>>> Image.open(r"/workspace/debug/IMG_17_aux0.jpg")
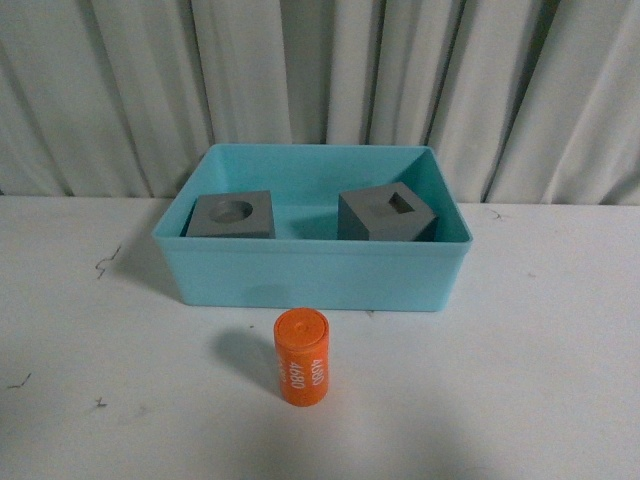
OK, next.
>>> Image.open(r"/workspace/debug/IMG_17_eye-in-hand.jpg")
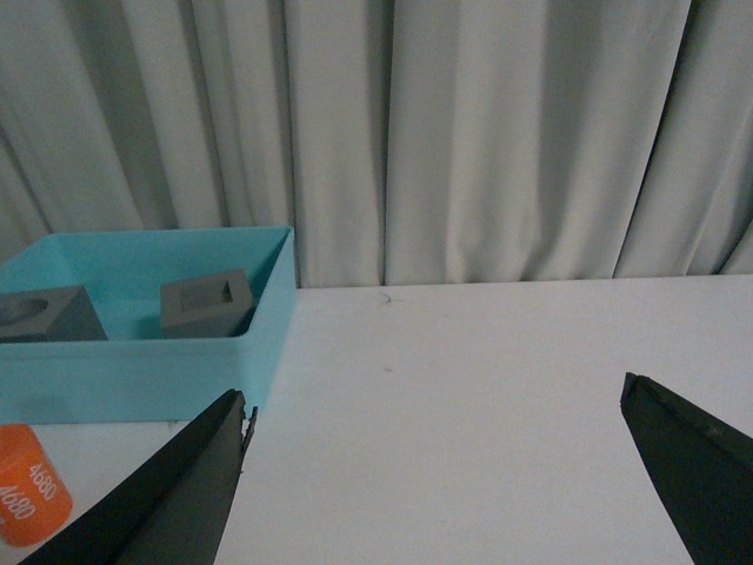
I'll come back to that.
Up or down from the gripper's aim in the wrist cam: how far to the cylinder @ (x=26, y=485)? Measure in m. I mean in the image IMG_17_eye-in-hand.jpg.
0.212 m down
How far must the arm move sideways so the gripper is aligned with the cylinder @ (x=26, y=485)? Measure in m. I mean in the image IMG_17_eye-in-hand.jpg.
0.253 m to the left
